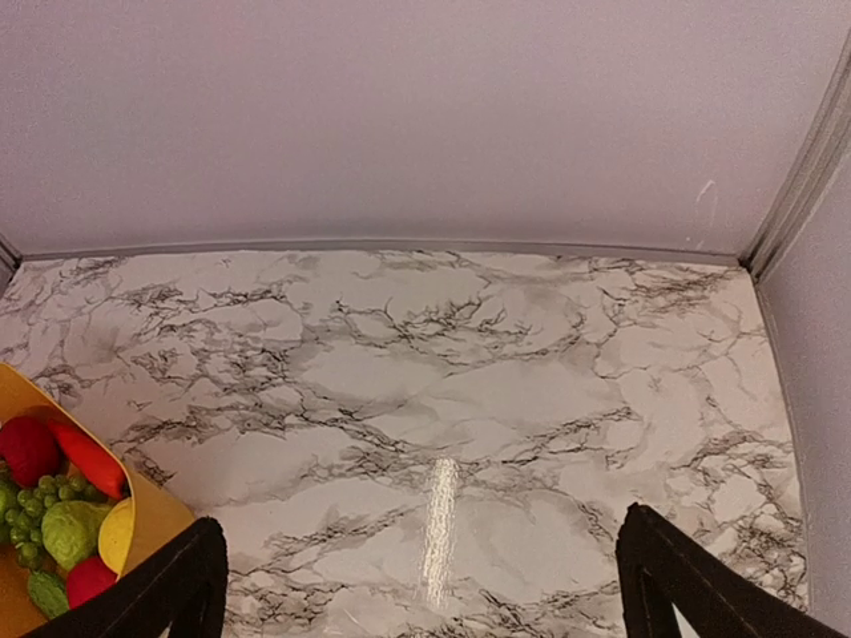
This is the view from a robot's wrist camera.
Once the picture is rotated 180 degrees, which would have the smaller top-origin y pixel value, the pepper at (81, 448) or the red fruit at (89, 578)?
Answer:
The red fruit
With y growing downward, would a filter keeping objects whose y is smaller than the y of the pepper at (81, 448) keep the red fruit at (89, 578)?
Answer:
No
